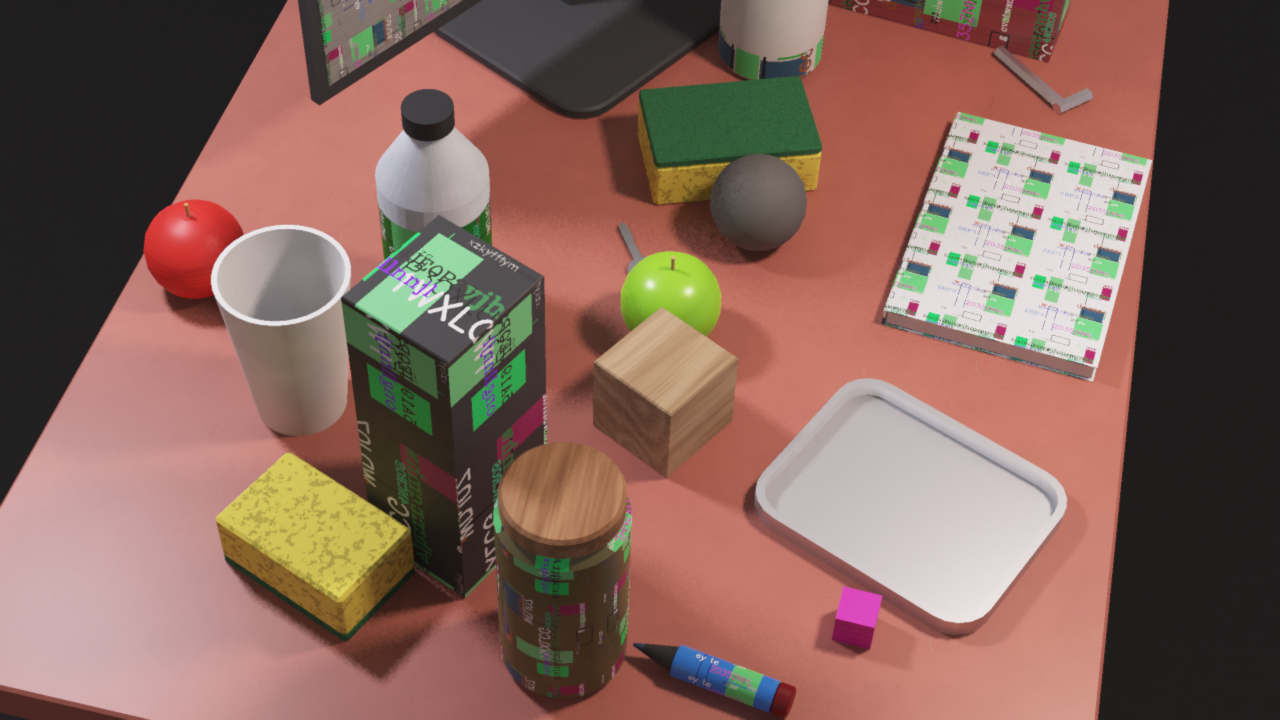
### How far away from the viewer does the block near <664, 391> sit?
A) 4 feet B) 1 foot C) 2 feet D) 8 feet
A

### How far away from the viewer does the sponge near <723, 133> sit?
A) 4 feet B) 2 feet C) 8 feet
A

### How far away from the viewer does the tray near <911, 505> sit?
A) 2 feet B) 7 feet C) 4 feet D) 1 foot
C

### How far away from the viewer does the book near <1020, 246> sit? Round it.
4 feet.

### How far away from the viewer does the point at <1133, 568> sit?
A) 5 feet B) 7 feet
B

